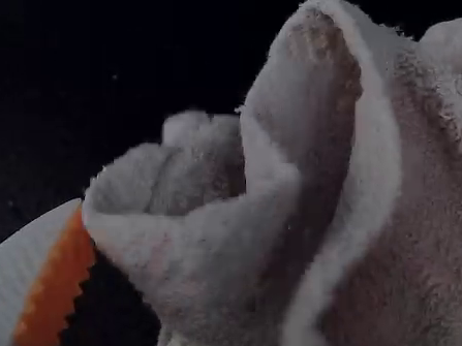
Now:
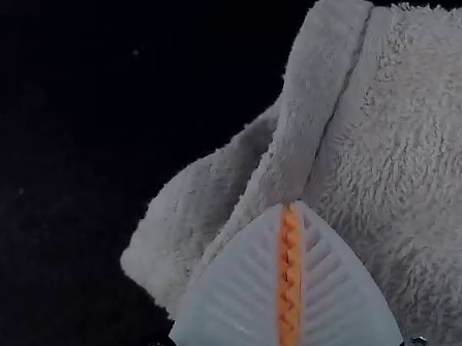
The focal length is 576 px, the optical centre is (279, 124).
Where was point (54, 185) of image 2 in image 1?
[40, 198]
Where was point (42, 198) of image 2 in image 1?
[30, 210]
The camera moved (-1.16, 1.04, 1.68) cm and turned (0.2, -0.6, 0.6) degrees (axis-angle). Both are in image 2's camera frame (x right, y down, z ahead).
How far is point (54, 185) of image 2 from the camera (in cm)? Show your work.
Same point in image 1: (40, 198)
Lens distortion: too large to triangulate
Depth by eye ≈ 22.3 cm
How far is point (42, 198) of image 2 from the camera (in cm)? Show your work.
Same point in image 1: (30, 210)
Lens distortion: too large to triangulate
Depth by eye ≈ 22.4 cm
